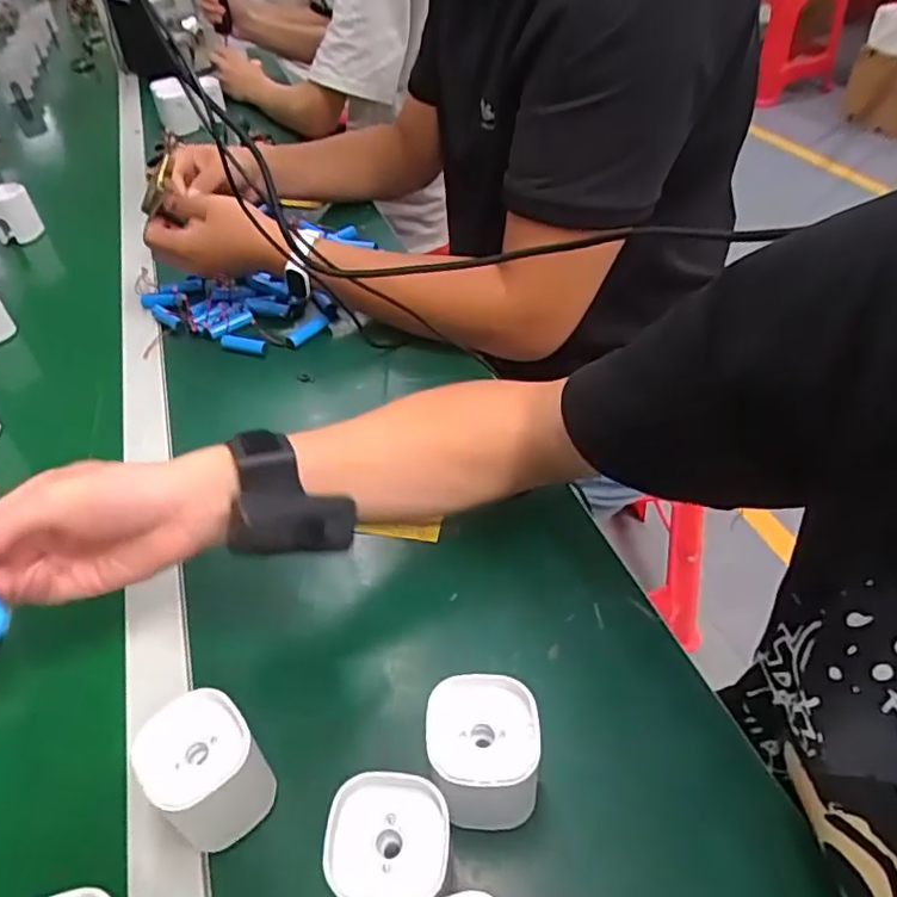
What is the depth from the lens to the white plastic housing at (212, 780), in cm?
36.1
